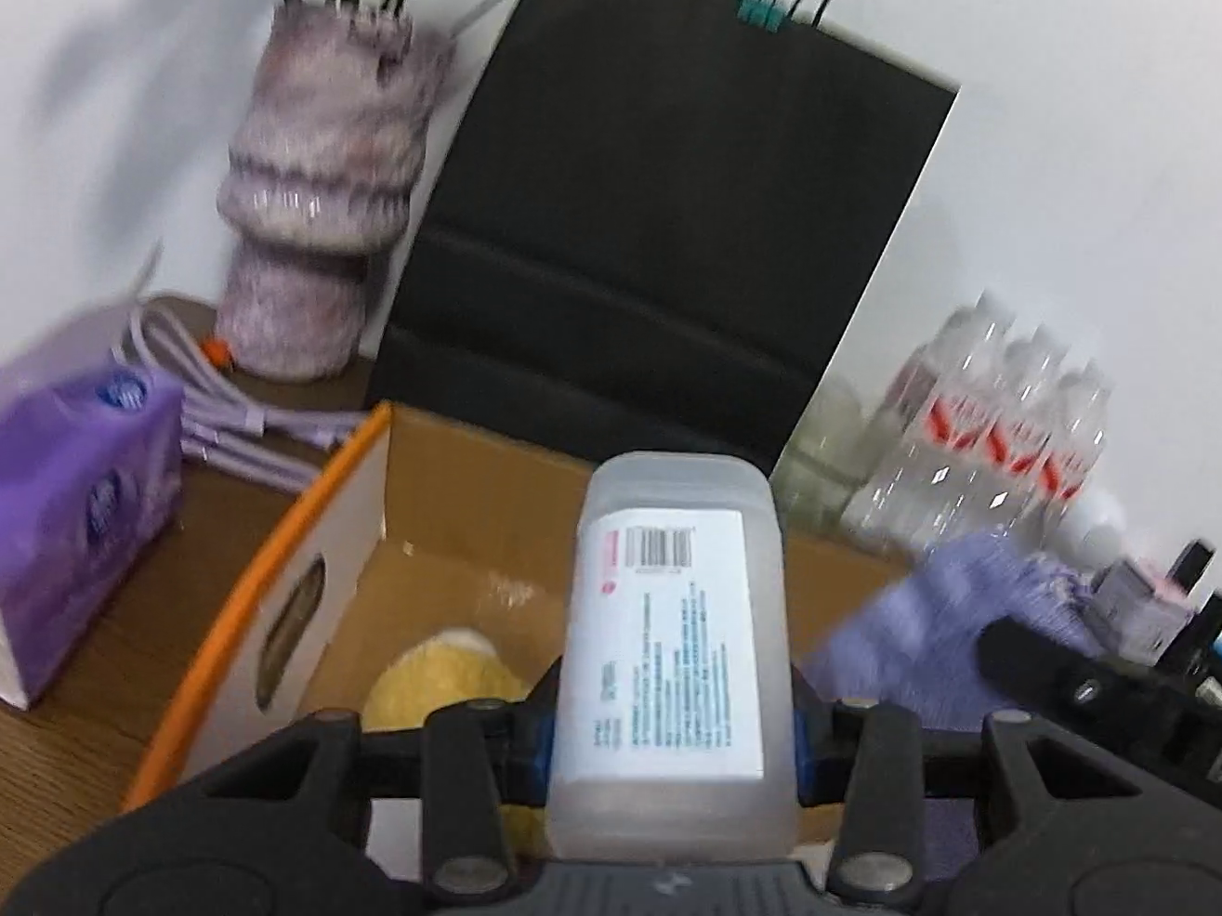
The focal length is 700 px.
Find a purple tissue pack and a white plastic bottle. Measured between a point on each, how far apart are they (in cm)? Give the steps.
Purple tissue pack: at (80, 485), depth ≈ 17.0 cm
White plastic bottle: at (674, 740), depth ≈ 10.2 cm
Offset across the image ≈ 20.5 cm
Depth offset = 17.0 − 10.2 = 6.8 cm
Distance = √(offset across the image² + depth offset²) = √(20.5² + 6.8²) = 21.6 cm
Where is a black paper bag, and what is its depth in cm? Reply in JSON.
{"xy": [669, 200], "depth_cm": 36.4}
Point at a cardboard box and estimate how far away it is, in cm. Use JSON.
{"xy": [431, 522], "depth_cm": 31.5}
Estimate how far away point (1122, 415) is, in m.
0.565
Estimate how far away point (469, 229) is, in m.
0.357
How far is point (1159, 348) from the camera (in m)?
0.531
